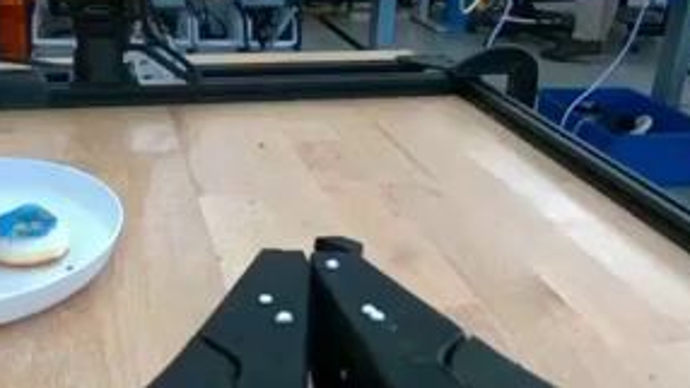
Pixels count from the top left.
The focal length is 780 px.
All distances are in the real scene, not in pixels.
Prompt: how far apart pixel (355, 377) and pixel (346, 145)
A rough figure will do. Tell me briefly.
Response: Going straight from pixel (355, 377) to pixel (346, 145) covers 579 millimetres.

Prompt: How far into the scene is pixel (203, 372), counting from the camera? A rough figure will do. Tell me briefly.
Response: Pixel (203, 372) sits 68 millimetres from the camera.

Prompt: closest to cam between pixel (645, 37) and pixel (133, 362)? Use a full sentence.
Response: When pixel (645, 37) and pixel (133, 362) are compared by distance to the camera, the closer is pixel (133, 362).

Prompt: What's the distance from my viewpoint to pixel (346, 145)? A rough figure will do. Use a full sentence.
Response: In this image, the depth of pixel (346, 145) is roughly 656 millimetres.

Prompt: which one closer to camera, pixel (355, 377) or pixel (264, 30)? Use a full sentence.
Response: The nearer to the camera, of pixel (355, 377) and pixel (264, 30), is pixel (355, 377).

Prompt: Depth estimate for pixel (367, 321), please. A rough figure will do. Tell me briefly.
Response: Pixel (367, 321) lies at roughly 81 millimetres from the camera.

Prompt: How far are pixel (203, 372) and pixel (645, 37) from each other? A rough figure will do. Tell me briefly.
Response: distance from pixel (203, 372) to pixel (645, 37) is roughly 4080 millimetres

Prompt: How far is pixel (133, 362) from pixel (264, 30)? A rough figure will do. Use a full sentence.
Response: A string stretched from pixel (133, 362) to pixel (264, 30) would measure 2143 millimetres.

